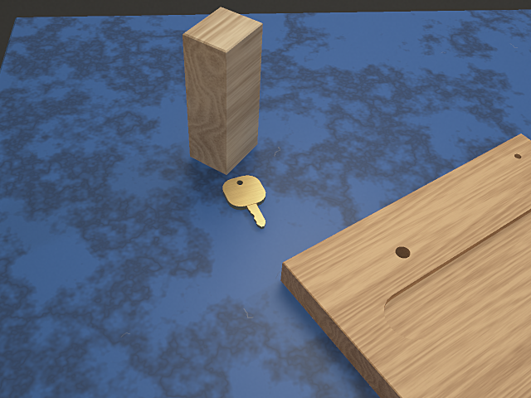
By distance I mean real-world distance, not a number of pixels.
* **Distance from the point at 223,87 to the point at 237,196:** 6.9 centimetres
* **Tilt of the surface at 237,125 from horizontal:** 90°
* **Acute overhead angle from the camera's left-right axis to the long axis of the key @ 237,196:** 67°
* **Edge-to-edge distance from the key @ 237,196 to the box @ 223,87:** 0.7 centimetres
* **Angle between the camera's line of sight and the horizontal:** 47°
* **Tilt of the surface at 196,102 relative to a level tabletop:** 90°
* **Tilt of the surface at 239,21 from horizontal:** 0°
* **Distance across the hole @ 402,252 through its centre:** 0.8 centimetres
